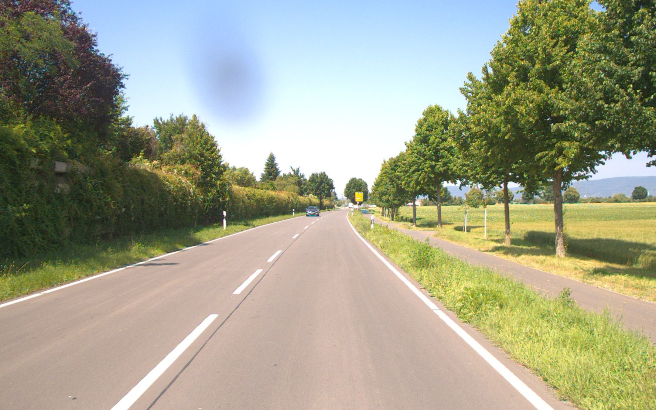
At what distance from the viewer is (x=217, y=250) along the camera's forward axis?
66.5 feet

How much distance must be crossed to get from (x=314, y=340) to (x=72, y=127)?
1653 centimetres

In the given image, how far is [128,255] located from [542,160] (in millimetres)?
16321

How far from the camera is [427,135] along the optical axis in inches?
2167

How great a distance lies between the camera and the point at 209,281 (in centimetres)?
1216

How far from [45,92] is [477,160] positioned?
17.7 m

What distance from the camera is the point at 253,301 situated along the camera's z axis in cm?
968

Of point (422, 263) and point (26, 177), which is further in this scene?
point (26, 177)

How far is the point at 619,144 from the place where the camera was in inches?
636

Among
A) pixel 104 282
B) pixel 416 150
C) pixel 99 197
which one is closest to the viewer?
pixel 104 282

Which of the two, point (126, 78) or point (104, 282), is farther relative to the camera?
point (126, 78)

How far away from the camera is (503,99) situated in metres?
23.1

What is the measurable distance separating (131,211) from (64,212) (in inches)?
203

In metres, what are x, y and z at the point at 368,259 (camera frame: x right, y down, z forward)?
(1.20, 1.53, 17.54)

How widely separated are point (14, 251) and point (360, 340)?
10646 mm

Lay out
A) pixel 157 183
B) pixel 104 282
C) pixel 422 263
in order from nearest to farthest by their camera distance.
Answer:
pixel 104 282
pixel 422 263
pixel 157 183

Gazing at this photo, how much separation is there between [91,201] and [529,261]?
16.6 meters

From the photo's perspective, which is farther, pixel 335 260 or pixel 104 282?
pixel 335 260

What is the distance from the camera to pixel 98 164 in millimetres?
19690

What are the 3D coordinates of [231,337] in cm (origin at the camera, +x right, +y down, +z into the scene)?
(-113, 148, 701)

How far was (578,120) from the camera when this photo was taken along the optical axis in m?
16.5

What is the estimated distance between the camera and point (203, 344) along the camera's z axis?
6639 millimetres

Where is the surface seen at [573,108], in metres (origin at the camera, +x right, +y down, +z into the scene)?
(6.85, -2.56, 16.50)
